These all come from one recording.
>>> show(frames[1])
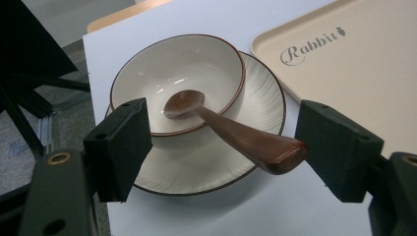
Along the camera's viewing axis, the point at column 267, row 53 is 28 centimeters out.
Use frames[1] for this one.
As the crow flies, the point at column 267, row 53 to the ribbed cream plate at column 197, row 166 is 18 centimeters.
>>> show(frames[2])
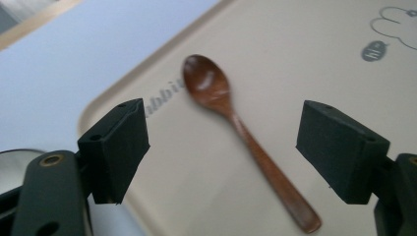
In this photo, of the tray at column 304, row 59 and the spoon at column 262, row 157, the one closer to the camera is the spoon.
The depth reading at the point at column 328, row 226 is 15 centimeters.
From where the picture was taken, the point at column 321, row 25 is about 24 centimeters away.
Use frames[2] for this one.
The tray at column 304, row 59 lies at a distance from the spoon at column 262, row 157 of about 12 centimeters.
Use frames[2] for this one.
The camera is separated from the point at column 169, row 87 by 23 centimeters.
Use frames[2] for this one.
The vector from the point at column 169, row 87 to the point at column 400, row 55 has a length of 23 centimeters.
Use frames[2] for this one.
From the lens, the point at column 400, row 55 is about 21 centimeters away.
